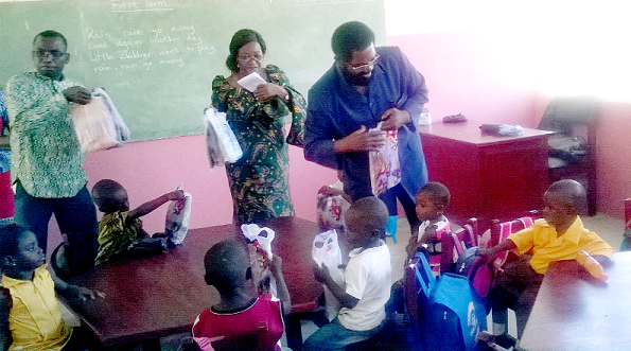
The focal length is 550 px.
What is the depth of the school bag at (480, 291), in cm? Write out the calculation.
Opposite edges: (457, 259), (490, 308)
True size ≈ 22.4 cm
Size in the image = √((490 - 457)² + (308 - 259)²) = 59 px
Distance = focal length × true size / size in the image = 550 × 22.4 / 59 = 208.8 cm
